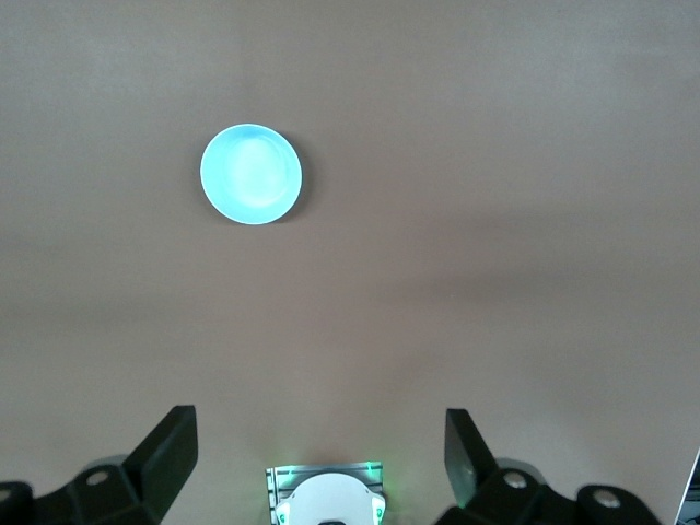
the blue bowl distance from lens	54.8 cm
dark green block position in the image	no dark green block in this image
